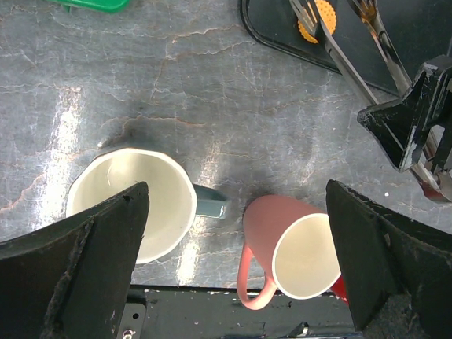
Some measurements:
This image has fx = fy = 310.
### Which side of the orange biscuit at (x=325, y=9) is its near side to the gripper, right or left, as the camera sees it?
Left.

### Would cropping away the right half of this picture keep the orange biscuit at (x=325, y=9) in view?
No.

